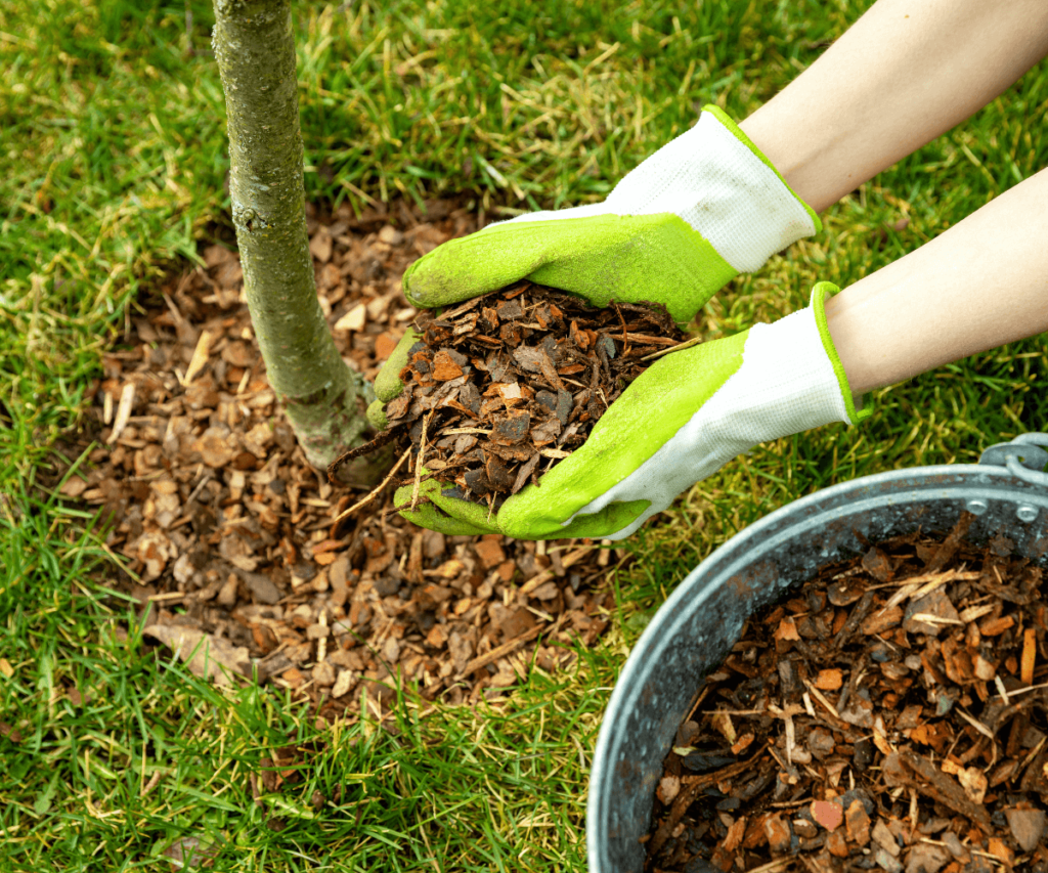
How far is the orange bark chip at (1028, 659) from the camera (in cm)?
108.7
